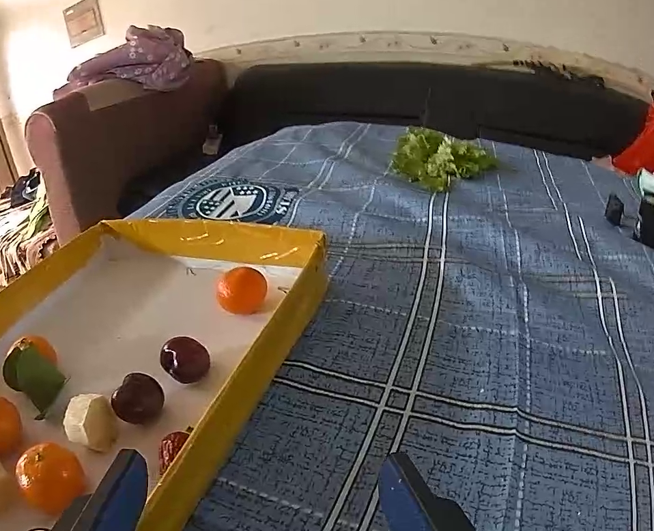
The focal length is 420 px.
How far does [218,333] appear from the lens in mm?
270

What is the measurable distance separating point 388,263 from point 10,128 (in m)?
3.392

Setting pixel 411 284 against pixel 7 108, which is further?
pixel 7 108

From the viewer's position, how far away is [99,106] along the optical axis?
120.6 cm

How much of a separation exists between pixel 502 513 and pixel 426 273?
0.202 metres

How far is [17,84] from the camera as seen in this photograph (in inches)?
88.49

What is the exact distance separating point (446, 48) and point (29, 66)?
8.538 feet

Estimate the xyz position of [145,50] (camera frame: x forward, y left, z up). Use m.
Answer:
(1.273, 0.603, 0.812)

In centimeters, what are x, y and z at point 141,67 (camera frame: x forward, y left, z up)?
(130.0, 62.4, 75.1)

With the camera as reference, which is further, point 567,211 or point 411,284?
point 567,211

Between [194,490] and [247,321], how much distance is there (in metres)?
0.141

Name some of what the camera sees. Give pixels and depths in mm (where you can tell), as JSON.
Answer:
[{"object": "yellow-rimmed tray", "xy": [309, 293], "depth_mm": 274}, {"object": "red date", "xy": [173, 448]}]

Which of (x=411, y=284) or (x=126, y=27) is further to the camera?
(x=126, y=27)

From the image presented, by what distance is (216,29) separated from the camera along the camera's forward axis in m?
1.779

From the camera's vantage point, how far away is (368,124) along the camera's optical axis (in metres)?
0.749

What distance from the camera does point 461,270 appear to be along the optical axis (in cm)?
32.0

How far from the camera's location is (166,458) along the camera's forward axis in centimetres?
16.1

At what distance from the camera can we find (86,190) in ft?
4.052
